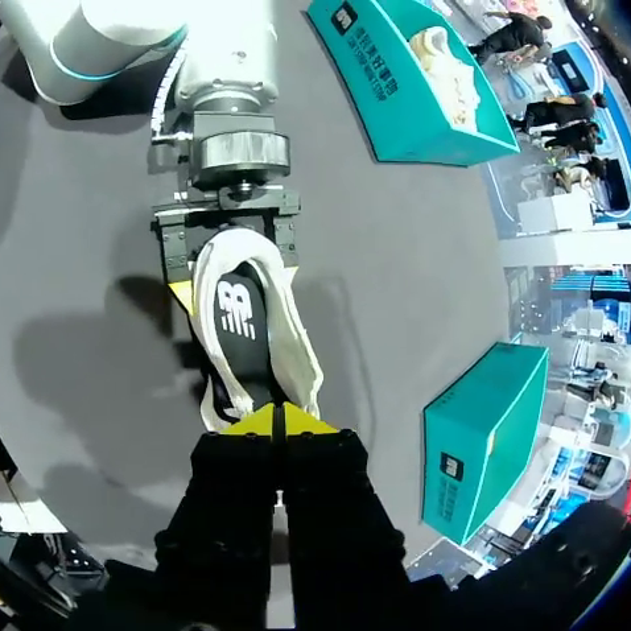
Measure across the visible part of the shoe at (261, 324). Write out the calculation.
Actual size ~ 8.5 cm
Opposite edges: (194, 332), (299, 320)
Size in pixels = sqrt((299 - 194)**2 + (332 - 320)**2) = 106 px
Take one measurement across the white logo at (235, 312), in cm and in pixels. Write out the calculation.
Actual size ~ 4.7 cm
Opposite edges: (232, 285), (239, 334)
Size in pixels = sqrt((239 - 232)**2 + (334 - 285)**2) = 49 px
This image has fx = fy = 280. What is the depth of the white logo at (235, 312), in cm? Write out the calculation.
Distance from the camera = focal length * actual size / size in pixels = 280 * 4.7 / 49 = 26.9 cm
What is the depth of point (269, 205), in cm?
23.9
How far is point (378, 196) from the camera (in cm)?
35.9
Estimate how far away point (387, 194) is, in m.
0.366
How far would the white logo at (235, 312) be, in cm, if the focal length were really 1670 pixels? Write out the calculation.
Distance from the camera = focal length * actual size / size in pixels = 1670 * 4.7 / 49 = 160.2 cm
